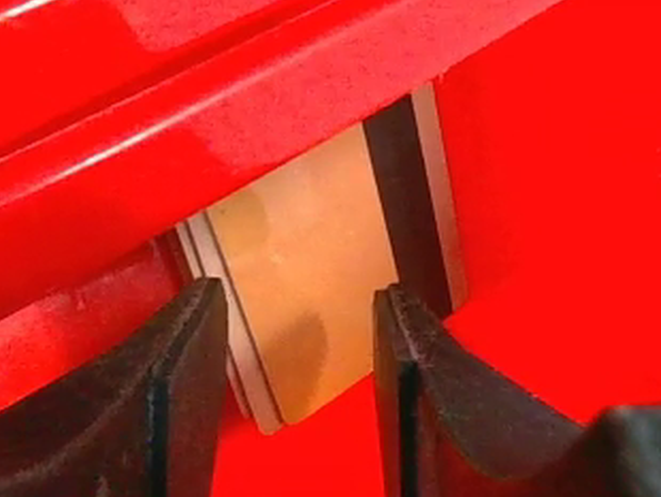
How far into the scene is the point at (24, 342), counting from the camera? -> 6.0 in.
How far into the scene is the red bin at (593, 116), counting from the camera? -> 5.4 in.
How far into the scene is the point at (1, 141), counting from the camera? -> 2.4 in.
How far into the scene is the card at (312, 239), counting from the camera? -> 6.6 in.
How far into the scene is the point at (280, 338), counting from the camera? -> 6.8 in.
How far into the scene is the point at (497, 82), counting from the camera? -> 6.0 in.
